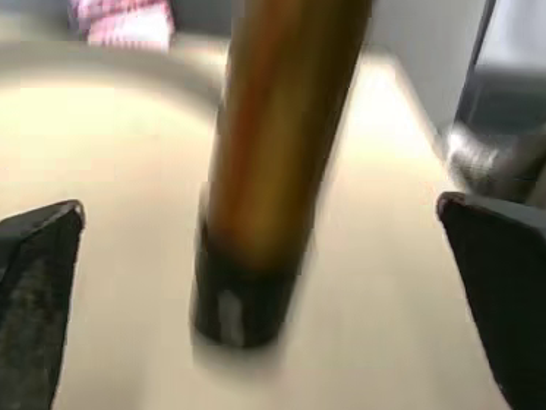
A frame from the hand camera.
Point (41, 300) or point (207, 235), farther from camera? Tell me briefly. The more distant is point (207, 235).
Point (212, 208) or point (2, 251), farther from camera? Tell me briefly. The more distant is point (212, 208).
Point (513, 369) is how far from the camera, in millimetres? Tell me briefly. 86mm or so.
